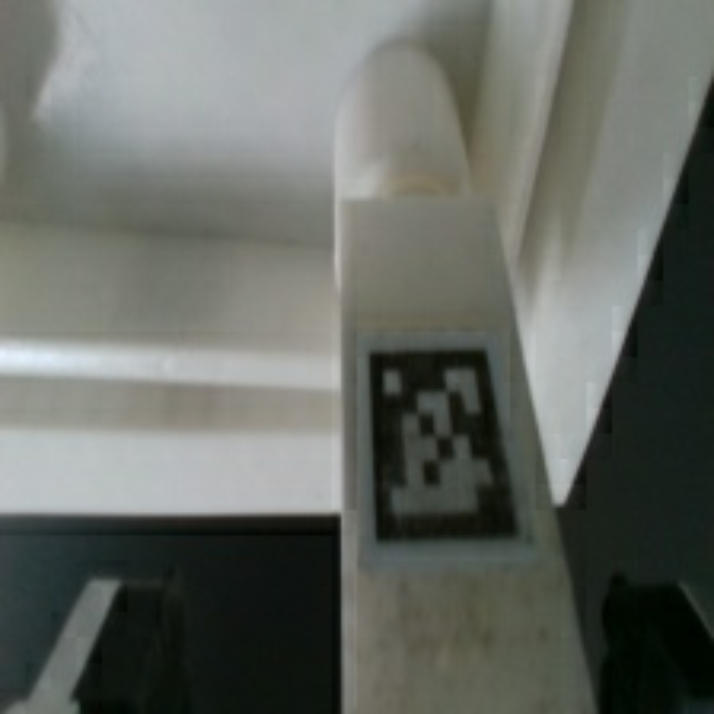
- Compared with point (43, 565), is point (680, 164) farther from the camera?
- No
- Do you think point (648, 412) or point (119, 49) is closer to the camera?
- It's point (119, 49).
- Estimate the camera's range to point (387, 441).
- Estimated at 3.1 inches.
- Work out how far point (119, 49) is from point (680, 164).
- The distance is about 5.0 inches.
